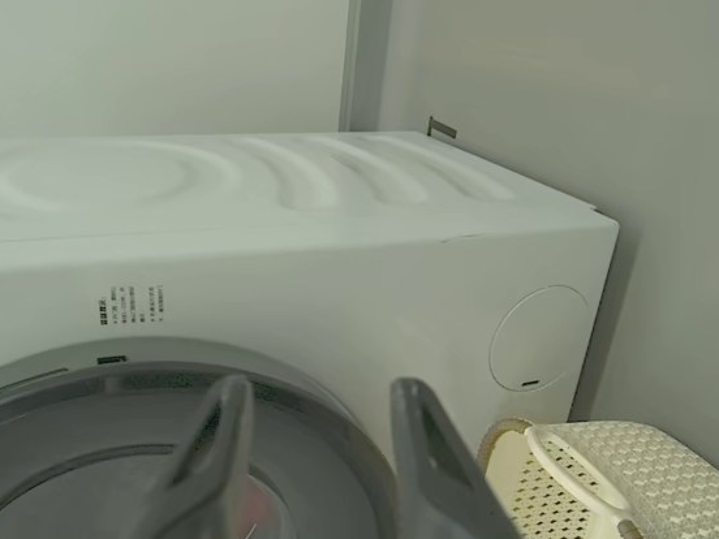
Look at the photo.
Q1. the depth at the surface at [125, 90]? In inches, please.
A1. approximately 34.0 in

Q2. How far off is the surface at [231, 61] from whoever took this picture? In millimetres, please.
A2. approximately 897 mm

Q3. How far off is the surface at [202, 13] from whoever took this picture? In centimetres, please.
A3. approximately 86.7 cm

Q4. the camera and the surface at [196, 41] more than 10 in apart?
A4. yes

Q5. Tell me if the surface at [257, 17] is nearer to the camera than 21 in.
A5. no

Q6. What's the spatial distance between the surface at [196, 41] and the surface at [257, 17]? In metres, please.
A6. approximately 0.089 m

